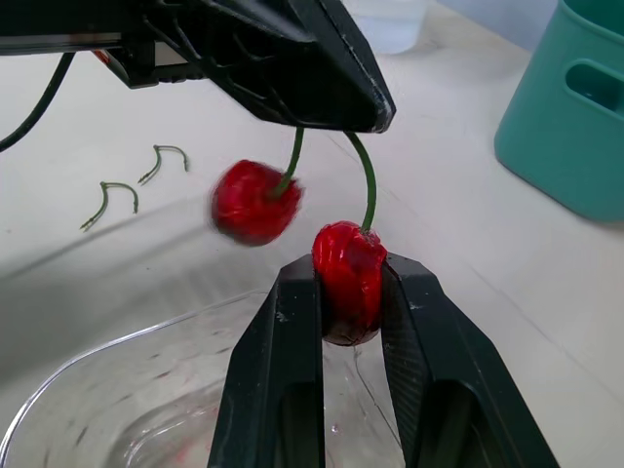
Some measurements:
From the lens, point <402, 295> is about 7.2 cm away.
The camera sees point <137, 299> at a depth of 26.6 cm.
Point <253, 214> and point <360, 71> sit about 4.9 cm from each other.
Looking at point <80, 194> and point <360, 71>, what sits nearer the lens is point <360, 71>.
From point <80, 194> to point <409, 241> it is 27.8 cm.
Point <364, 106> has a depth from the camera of 6.8 cm.
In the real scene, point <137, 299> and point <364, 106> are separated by 24.7 cm, point to point.
